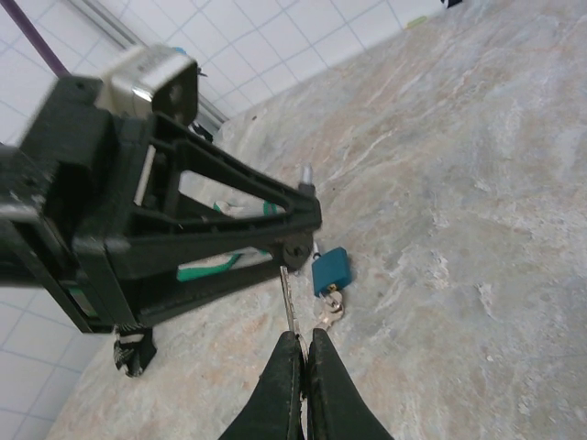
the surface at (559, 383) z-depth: 0.183 m.
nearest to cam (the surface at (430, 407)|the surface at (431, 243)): The surface at (430, 407).
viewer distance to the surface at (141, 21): 0.697 m.
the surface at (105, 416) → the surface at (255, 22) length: 0.645 m.
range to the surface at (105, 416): 0.470 m.
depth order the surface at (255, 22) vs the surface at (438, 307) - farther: The surface at (255, 22).
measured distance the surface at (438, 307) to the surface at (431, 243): 0.054 m.
